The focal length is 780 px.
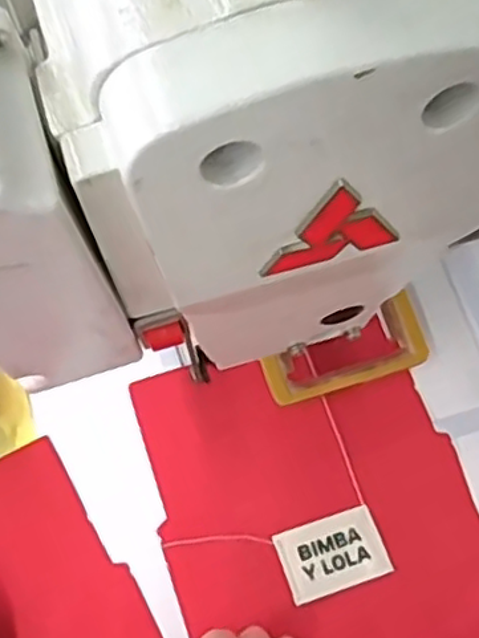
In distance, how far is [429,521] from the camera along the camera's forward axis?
1.213 ft

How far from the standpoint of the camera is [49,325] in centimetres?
21.5

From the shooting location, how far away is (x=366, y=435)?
1.248 feet

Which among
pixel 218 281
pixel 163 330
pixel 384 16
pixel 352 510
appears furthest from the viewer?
pixel 352 510

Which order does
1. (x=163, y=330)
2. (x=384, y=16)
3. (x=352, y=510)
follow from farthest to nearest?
(x=352, y=510) > (x=163, y=330) > (x=384, y=16)

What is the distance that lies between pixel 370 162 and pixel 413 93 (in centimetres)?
2.2

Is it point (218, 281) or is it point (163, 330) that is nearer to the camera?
point (218, 281)

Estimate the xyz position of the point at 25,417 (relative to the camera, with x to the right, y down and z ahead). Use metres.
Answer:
(-0.108, 0.051, 0.395)

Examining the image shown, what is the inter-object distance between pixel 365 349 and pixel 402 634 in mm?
138

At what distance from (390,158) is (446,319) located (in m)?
0.24

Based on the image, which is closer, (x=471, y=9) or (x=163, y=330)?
(x=471, y=9)

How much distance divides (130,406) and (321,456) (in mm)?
99

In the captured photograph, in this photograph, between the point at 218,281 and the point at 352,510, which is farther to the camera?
the point at 352,510

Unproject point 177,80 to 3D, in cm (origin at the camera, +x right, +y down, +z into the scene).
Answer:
(-1.2, -4.5, 15.3)

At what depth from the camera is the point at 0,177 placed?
16.1cm

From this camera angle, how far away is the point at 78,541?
0.37 m

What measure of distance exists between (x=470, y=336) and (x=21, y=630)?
26.7 centimetres

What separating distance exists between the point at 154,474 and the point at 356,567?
10.8 centimetres

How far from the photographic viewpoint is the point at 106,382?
396mm

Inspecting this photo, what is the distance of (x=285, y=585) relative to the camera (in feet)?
1.16

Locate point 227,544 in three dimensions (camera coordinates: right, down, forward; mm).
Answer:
(-6, 108, 363)

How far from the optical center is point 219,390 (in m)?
0.40

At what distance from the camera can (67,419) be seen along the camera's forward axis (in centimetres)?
39.2
